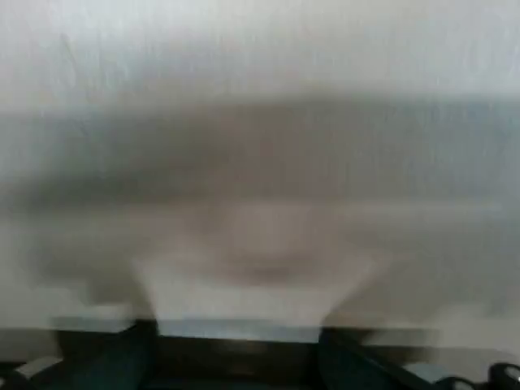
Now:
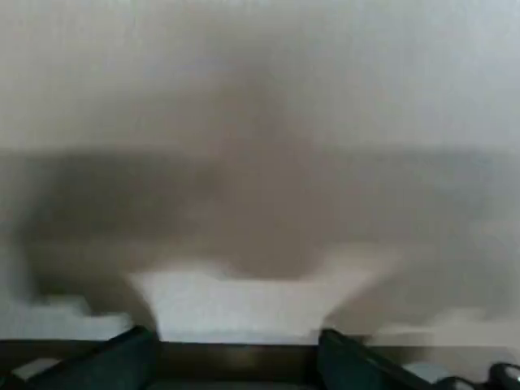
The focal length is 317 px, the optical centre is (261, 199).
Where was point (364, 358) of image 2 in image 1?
on the gripper
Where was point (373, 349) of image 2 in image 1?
on the gripper
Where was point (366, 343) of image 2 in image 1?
on the gripper
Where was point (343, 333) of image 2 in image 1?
on the gripper
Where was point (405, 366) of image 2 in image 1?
on the gripper
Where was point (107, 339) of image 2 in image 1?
on the gripper
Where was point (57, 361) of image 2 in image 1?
on the gripper
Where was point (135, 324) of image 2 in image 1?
on the gripper
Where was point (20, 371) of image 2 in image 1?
on the gripper
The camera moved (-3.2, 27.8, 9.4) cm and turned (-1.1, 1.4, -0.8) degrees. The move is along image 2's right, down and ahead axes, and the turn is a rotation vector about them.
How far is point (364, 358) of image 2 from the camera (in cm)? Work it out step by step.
In image 1: it moves with the camera, so can't triangulate
Estimated depth ≈ 9.2 cm
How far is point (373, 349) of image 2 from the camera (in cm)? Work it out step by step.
In image 1: it moves with the camera, so can't triangulate
Estimated depth ≈ 9.6 cm
